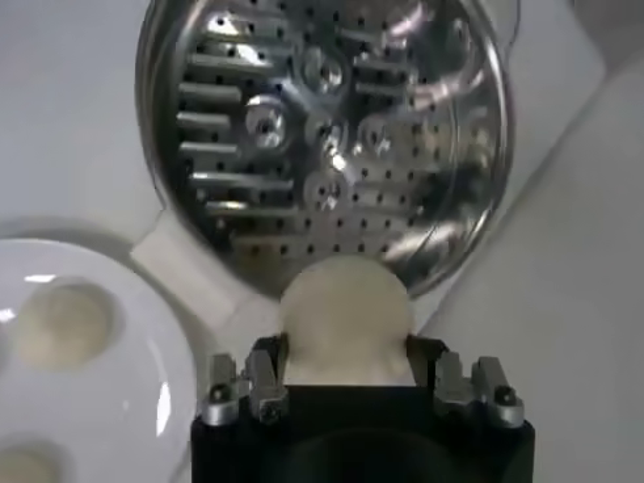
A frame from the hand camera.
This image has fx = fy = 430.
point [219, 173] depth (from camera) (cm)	35.7
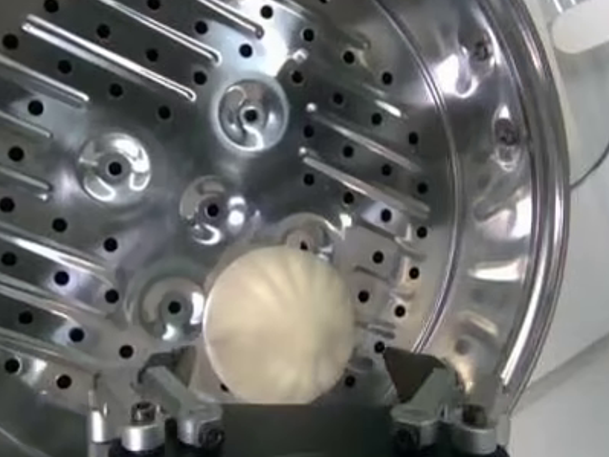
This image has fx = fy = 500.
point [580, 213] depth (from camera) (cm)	54.0
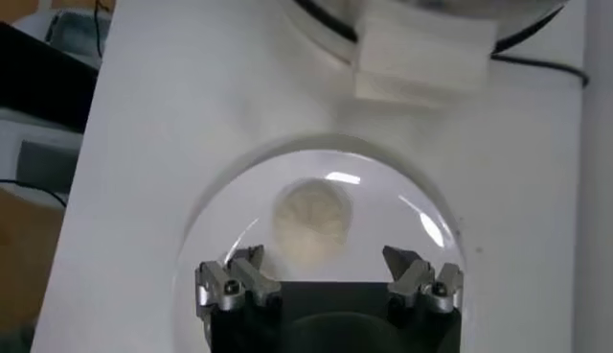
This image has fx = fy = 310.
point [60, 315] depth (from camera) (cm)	32.7
